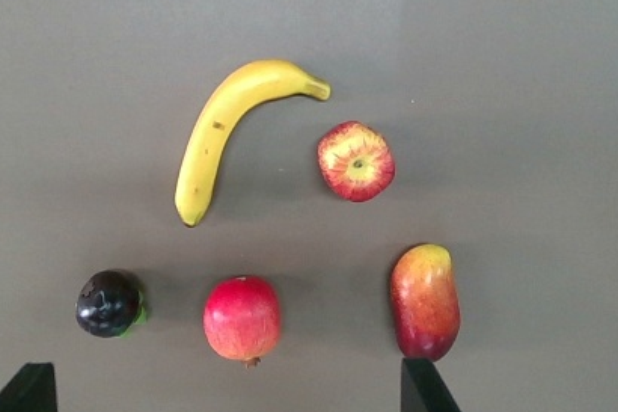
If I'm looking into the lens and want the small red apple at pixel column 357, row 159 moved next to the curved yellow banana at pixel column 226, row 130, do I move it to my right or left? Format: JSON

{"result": "right"}

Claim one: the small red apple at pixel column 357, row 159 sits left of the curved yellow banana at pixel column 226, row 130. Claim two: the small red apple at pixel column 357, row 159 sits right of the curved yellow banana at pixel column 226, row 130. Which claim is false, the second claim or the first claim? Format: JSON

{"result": "the first claim"}

